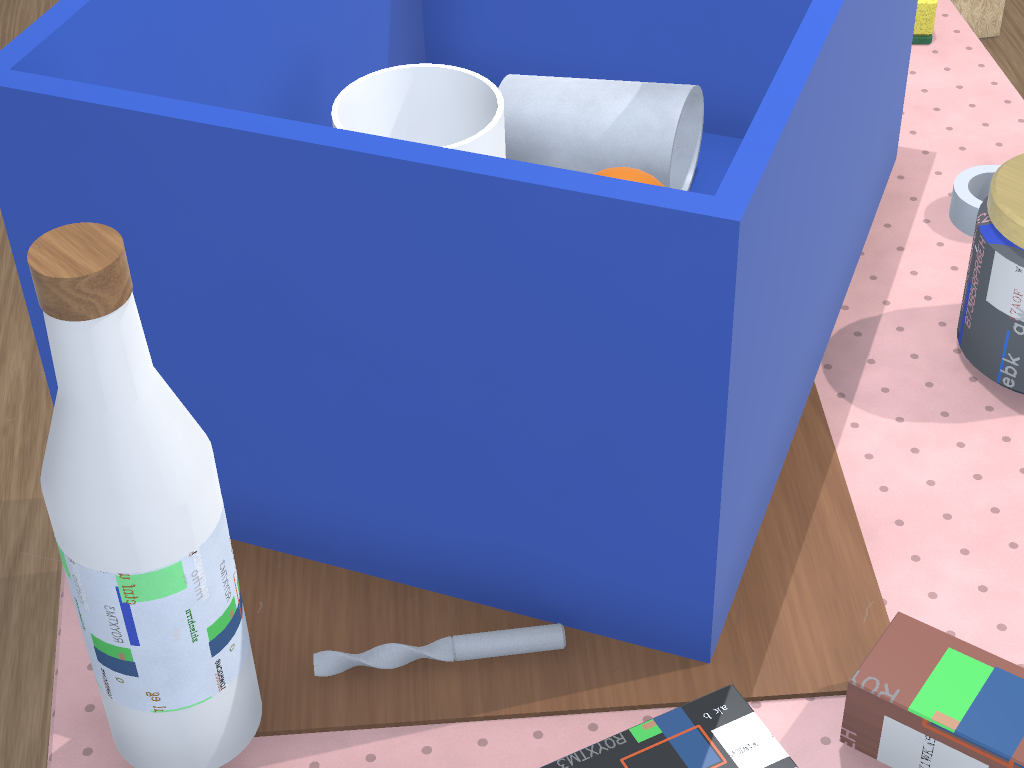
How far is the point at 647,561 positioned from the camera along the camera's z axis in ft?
2.211

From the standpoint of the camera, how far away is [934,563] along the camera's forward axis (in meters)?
0.742

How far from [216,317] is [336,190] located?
3.71 inches

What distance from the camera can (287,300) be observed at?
65.5 centimetres

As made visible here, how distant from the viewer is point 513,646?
0.699 meters

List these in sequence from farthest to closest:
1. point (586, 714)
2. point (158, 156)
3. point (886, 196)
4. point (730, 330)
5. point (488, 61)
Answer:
point (488, 61) → point (886, 196) → point (586, 714) → point (158, 156) → point (730, 330)

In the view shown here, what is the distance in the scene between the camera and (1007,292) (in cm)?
79.2

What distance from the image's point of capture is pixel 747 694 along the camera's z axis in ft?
2.250

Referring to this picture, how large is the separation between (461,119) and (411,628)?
0.993 feet

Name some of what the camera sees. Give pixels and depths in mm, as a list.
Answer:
- bottle [139, 520]: 574 mm

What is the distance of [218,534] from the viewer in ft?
1.996

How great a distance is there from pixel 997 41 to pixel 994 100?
1333 millimetres

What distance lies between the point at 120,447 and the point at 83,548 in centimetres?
4.4

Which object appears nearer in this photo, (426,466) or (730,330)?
(730,330)

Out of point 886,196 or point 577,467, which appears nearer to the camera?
point 577,467

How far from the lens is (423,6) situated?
101.9cm

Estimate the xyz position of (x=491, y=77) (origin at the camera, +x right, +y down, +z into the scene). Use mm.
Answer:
(-12, -186, 1033)

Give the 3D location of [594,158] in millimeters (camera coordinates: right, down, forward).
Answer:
(44, -121, 916)
